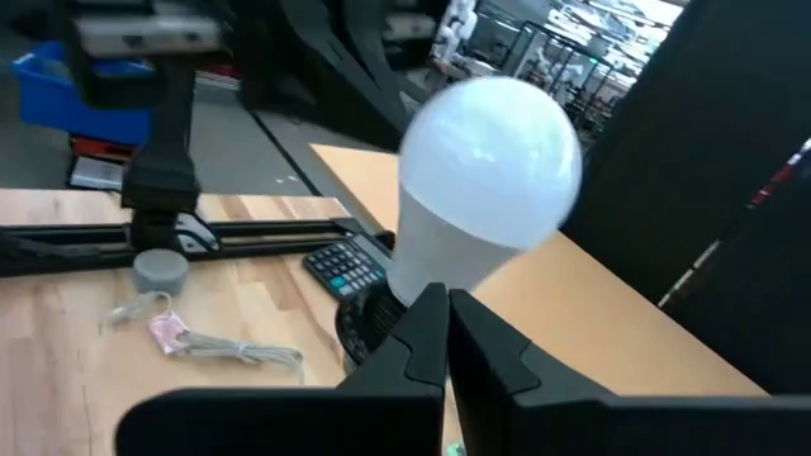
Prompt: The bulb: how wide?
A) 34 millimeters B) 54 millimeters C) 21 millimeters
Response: B)

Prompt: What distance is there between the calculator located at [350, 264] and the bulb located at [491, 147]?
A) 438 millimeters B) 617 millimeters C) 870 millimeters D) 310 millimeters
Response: B)

